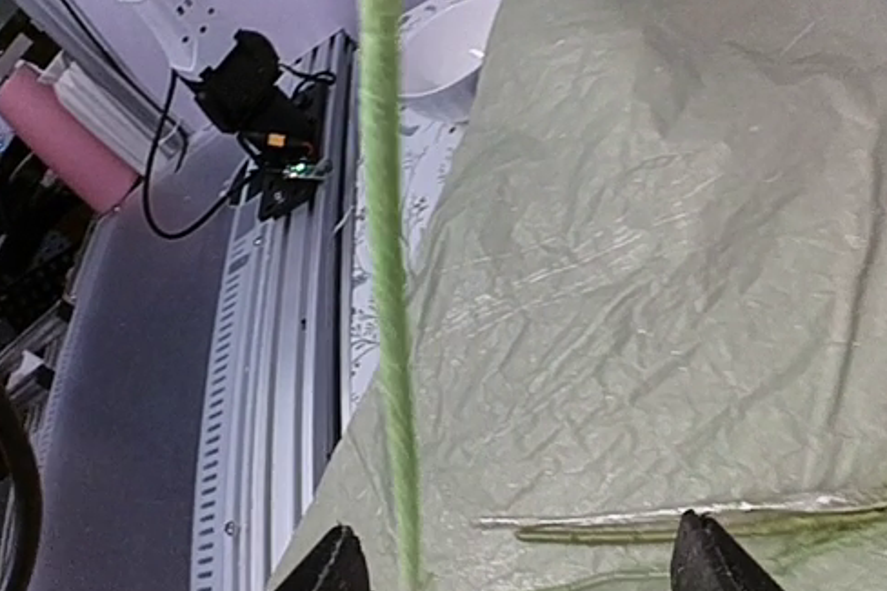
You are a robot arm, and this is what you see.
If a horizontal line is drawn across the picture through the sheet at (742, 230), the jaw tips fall below it.
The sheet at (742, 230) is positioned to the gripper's right.
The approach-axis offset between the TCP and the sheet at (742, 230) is 211 millimetres.
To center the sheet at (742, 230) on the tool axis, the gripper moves 116 millimetres to the right and 37 millimetres down.
